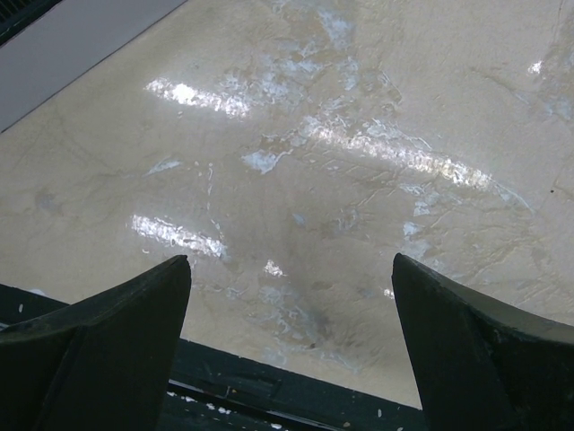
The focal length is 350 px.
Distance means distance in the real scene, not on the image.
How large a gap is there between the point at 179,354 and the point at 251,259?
0.300ft

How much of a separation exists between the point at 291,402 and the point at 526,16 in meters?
0.309

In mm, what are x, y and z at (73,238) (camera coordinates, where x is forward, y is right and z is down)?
(258, -163, 13)

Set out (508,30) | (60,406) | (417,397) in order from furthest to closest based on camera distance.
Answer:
(417,397), (508,30), (60,406)

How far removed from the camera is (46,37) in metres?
0.243

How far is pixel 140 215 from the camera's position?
9.97 inches

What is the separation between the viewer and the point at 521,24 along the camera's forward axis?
0.744 ft

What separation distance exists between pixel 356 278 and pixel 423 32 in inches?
6.72

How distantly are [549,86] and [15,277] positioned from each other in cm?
40.1

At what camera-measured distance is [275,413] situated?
0.261 meters

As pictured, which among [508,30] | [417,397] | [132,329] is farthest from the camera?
[417,397]

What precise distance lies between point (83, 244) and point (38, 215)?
0.133 ft

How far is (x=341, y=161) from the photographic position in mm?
241

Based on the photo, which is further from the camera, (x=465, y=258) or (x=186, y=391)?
(x=186, y=391)

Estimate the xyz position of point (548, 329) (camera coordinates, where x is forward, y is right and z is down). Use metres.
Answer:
(0.072, 0.052, 0.022)

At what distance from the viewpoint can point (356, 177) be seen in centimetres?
24.1

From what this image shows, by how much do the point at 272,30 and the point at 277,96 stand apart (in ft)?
0.145

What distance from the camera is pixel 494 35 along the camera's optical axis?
228mm

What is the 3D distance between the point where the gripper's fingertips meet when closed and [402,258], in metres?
0.045

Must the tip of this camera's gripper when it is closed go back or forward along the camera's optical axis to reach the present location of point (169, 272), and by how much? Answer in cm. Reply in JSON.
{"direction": "back", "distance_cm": 2.6}

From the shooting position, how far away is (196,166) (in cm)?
24.8

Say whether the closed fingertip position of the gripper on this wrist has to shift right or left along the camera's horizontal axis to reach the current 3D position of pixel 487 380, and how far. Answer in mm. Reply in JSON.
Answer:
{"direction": "right", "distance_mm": 44}

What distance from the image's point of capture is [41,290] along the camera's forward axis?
26.3 cm

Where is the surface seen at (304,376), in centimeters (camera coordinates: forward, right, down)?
(25.8, 0.8, 11.4)

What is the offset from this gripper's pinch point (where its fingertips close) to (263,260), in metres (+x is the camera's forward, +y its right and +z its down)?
(0.101, -0.021, 0.010)

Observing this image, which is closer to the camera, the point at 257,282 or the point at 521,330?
the point at 521,330
